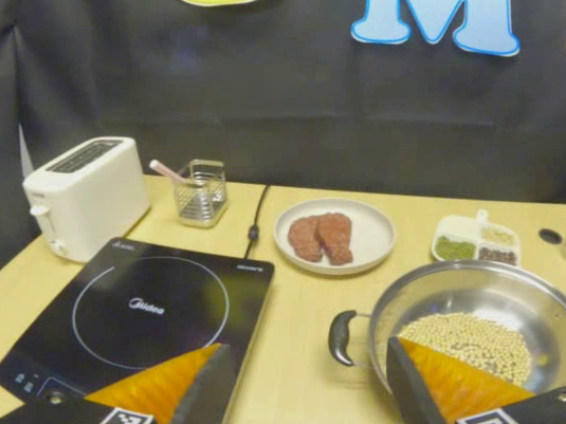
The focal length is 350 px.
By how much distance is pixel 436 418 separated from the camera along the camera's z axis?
84mm

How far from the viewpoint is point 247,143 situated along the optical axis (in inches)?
30.23

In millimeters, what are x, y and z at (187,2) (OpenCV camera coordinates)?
(-223, -510, 586)

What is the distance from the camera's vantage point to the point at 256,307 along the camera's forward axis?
0.390 m

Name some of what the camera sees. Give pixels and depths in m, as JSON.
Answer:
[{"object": "pot", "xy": [481, 323], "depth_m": 0.368}, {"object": "induction cooktop", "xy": [135, 318], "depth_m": 0.367}]

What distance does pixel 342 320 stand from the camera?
32.2 cm

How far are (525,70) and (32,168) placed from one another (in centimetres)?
139.3

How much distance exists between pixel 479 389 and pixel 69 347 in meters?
0.404

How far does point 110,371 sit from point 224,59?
2.232 feet

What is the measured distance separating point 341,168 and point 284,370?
54.3 cm

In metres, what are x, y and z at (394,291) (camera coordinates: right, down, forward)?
(0.125, 0.106, 0.366)

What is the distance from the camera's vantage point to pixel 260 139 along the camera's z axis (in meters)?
0.758

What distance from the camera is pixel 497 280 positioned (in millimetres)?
376

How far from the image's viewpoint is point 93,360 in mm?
302

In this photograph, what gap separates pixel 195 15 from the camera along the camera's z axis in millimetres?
605

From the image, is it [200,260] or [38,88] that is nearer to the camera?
[200,260]

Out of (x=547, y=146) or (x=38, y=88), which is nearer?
(x=547, y=146)

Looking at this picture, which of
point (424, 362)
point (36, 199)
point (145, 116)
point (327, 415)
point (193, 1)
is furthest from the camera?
point (145, 116)
